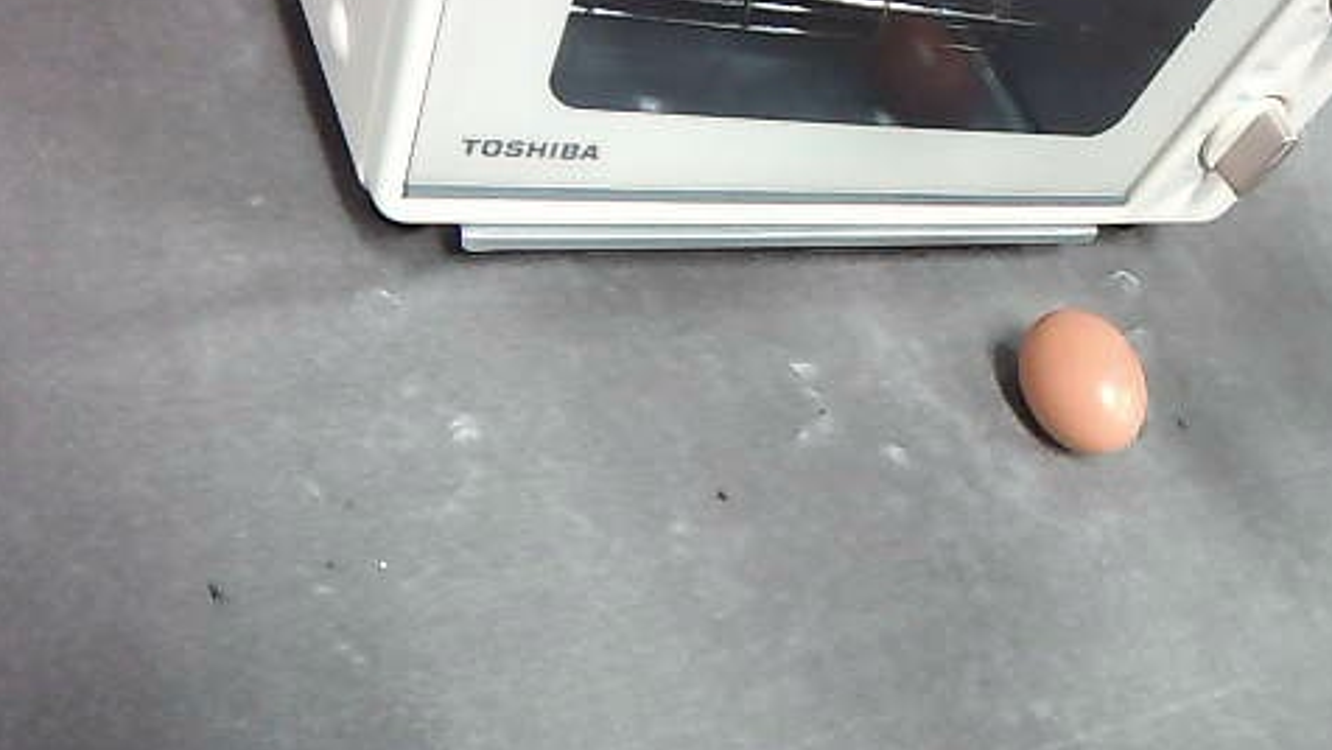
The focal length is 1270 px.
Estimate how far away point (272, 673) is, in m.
0.314
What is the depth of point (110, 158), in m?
0.372
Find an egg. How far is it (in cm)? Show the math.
Location: (1087, 395)
Endpoints: (1082, 309), (1082, 451)
Apparent span = 451 - 309 = 142 px
Physical span: about 5.6 cm
Distance from the camera = focal length * physical span / apparent span = 1270 * 5.6 / 142 = 50.1 cm
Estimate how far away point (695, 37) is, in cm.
35.8
